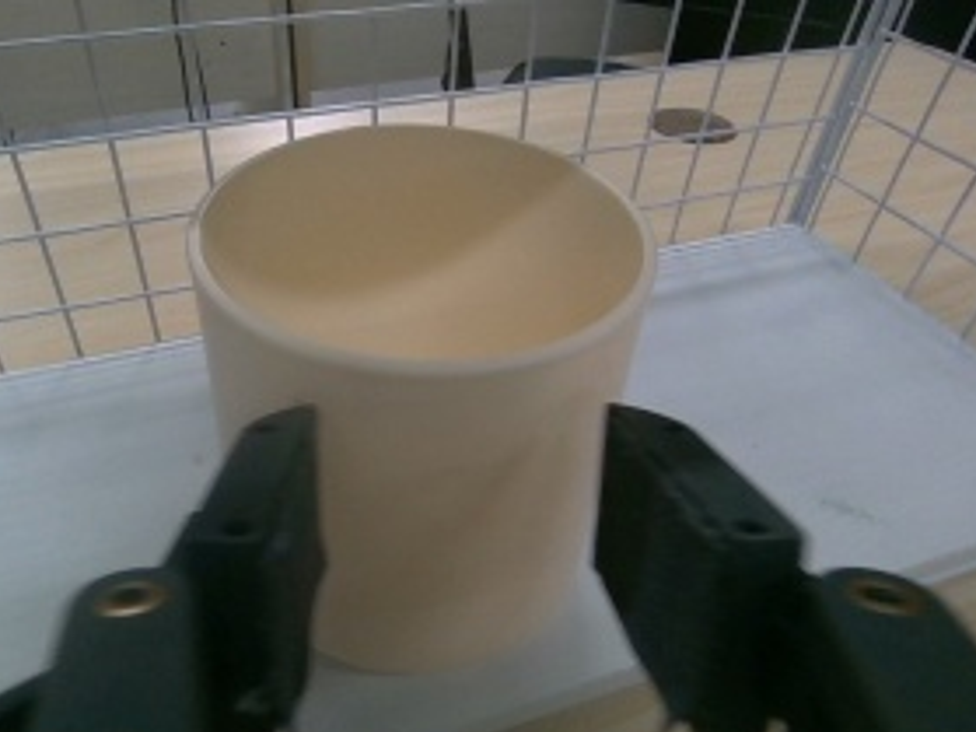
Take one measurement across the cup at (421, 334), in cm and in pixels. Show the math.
True span ≈ 12.4 cm
Opposite edges: (421, 127), (421, 670)
Apparent span = 670 - 127 = 543 px
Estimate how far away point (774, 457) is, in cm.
22.2
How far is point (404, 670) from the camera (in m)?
0.17
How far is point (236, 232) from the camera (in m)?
0.17
